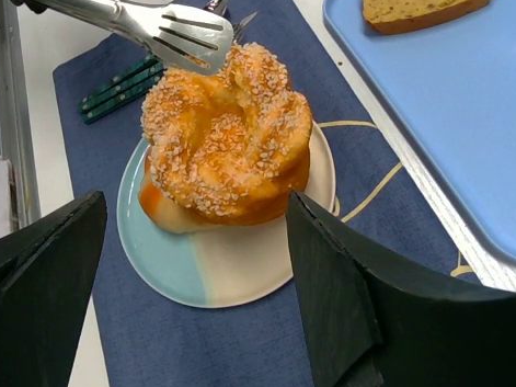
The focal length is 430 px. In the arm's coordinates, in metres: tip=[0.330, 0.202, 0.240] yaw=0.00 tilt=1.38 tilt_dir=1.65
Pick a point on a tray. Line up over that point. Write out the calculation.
Tray: pixel (470, 86)
Going straight down, the gripper lands at: (306, 296)
Offset right in the image: about 0.148 m
Offset up in the image: about 0.154 m
Image right, in the arm's axes = (cos(yaw), sin(yaw)) = (cos(0.00), sin(0.00)) = (1.000, 0.000)
Image up, in the arm's axes = (-sin(yaw), cos(yaw)) = (0.000, 1.000)
Move = offset right * image right + offset up * image up = 0.148 * (1.000, 0.000) + 0.154 * (0.000, 1.000) = (0.148, 0.154) m
New position = tip + move = (0.330, 0.202) + (0.148, 0.154) = (0.478, 0.356) m
Distance to move = sqrt(0.148^2 + 0.154^2) = 0.214 m
Lined up before moving (within 0.02 m)? 0.214 >= 0.02, so no
